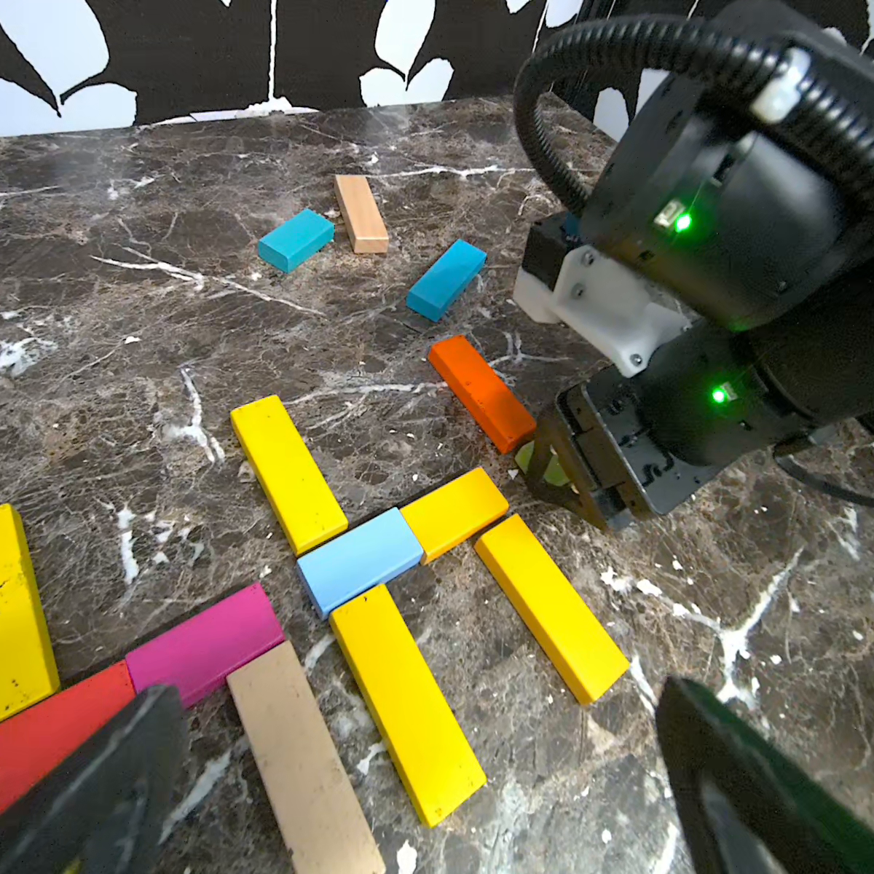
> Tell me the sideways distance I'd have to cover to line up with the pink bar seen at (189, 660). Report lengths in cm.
left by 9.6 centimetres
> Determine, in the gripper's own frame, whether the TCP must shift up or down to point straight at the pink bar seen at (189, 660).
down
